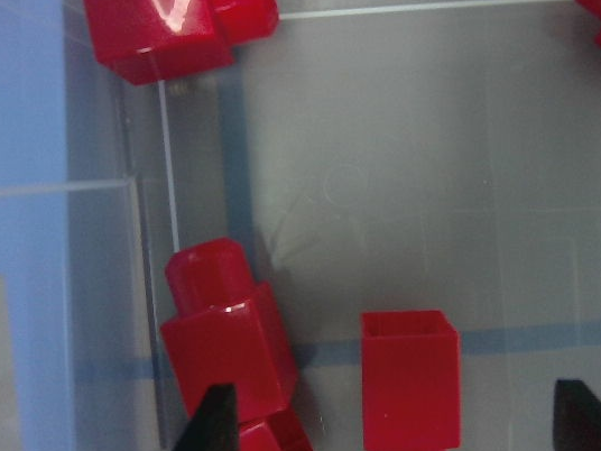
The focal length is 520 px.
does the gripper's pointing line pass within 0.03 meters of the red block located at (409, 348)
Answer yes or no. Yes.
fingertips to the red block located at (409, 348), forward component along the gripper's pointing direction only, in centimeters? 0.6 centimeters.
